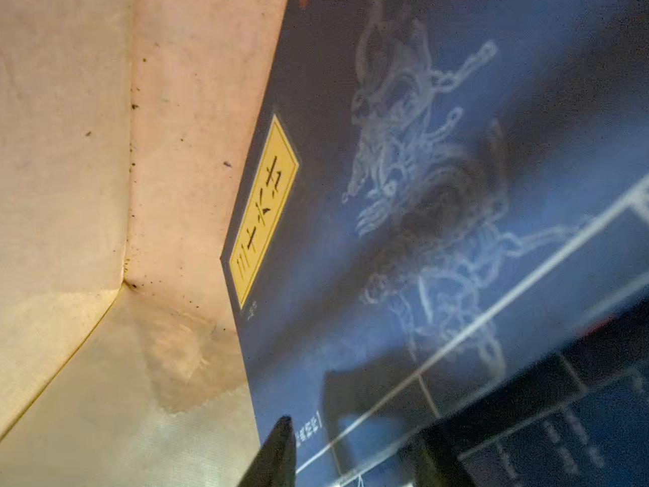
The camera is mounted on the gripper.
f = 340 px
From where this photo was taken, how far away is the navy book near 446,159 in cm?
6.9 centimeters.

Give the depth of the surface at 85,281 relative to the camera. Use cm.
17.4 centimeters.

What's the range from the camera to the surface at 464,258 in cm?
6.8 centimeters.

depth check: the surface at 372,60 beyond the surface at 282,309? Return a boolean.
False

